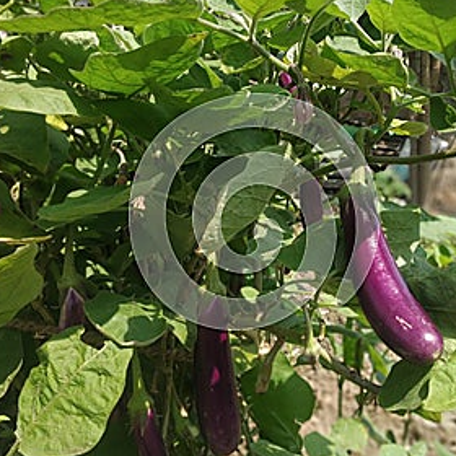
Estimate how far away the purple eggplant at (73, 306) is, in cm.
57.1
